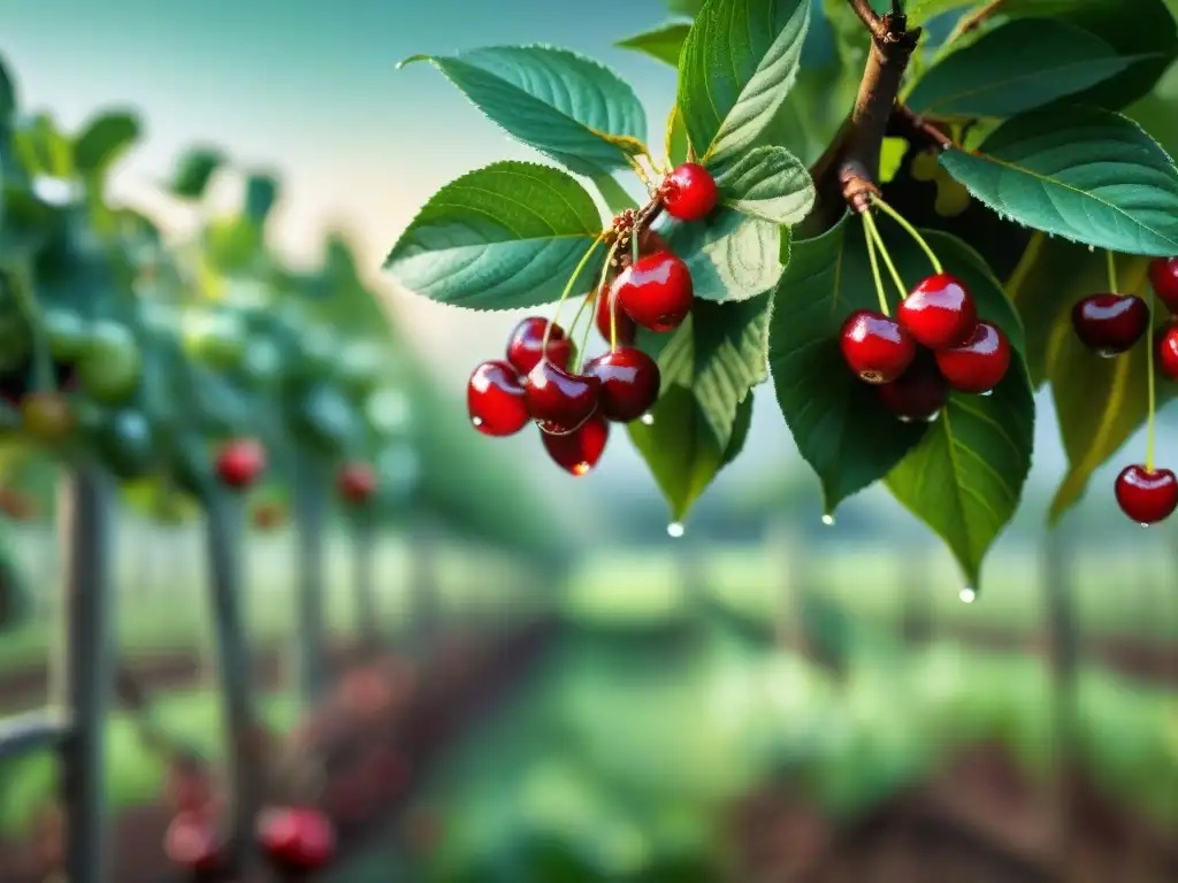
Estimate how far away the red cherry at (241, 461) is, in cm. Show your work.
Edges: (215, 463), (266, 463)
Real span ≈ 10.8 cm
Span in pixels = 266 - 215 = 51 px
Focal length ≈ 1050 px
Distance = focal length × real span / span in pixels = 1050 × 10.8 / 51 = 222.4 cm
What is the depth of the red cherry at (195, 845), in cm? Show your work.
Edges: (192, 811), (192, 873)
Real span ≈ 13.4 cm
Span in pixels = 873 - 811 = 62 px
Distance = focal length × real span / span in pixels = 1050 × 13.4 / 62 = 226.9 cm
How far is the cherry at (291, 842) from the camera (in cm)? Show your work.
Edges: (257, 838), (336, 838)
Real span ≈ 16.9 cm
Span in pixels = 336 - 257 = 79 px
Distance = focal length × real span / span in pixels = 1050 × 16.9 / 79 = 224.6 cm
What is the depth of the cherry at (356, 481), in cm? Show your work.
Edges: (356, 462), (356, 505)
Real span ≈ 12.4 cm
Span in pixels = 505 - 462 = 43 px
Distance = focal length × real span / span in pixels = 1050 × 12.4 / 43 = 302.8 cm
